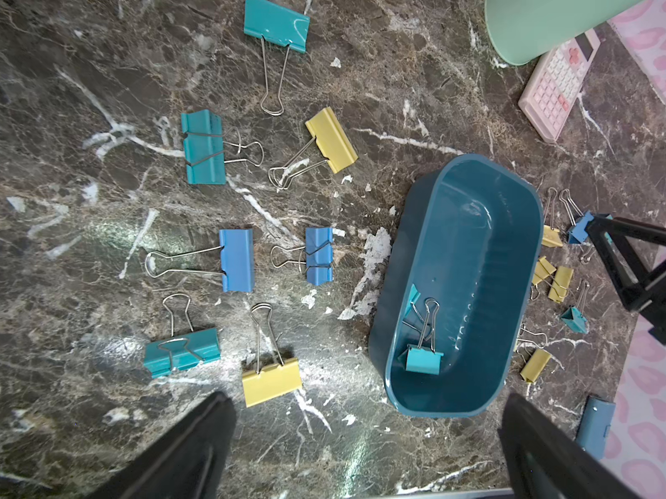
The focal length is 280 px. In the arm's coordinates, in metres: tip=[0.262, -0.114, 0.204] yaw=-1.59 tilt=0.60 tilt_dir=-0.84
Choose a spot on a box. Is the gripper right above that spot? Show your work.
Box: at (472, 242)
Where the gripper would land: (274, 291)
Error right in the picture ≈ 0.244 m
Error up in the picture ≈ 0.038 m
Picture right, in the arm's axes = (cos(yaw), sin(yaw)) = (cos(-1.59), sin(-1.59)) = (-0.019, -1.000)
Picture up, in the arm's axes = (-sin(yaw), cos(yaw)) = (1.000, -0.019)
Move = error right × picture right + error up × picture up = 0.244 × (-0.019, -1.000) + 0.038 × (1.000, -0.019) = (0.033, -0.245) m
Target = tip + move = (0.262, -0.114) + (0.033, -0.245) = (0.295, -0.359) m
Length of the move = √(0.033² + (-0.245)²) = 0.247 m
Lined up (within 0.02 m)? 0.247 ≥ 0.02, so no
